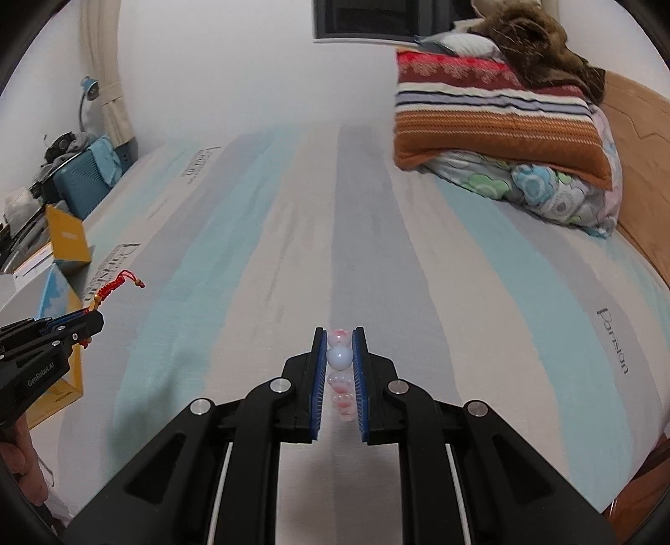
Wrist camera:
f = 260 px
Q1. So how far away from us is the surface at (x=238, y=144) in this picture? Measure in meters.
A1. About 0.875 m from the camera.

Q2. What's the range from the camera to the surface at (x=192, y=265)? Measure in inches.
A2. 16.6 in, roughly.

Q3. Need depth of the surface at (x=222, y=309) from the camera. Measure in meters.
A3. Depth: 0.346 m.

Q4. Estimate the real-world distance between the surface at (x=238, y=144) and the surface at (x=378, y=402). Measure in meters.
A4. The distance is about 1.064 m.

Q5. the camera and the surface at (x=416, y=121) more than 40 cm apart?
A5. yes

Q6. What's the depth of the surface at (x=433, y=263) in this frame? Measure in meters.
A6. 0.422 m from the camera.

